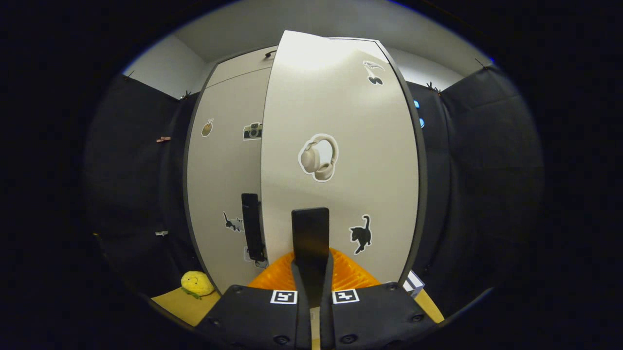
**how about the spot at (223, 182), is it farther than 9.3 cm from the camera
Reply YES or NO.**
YES

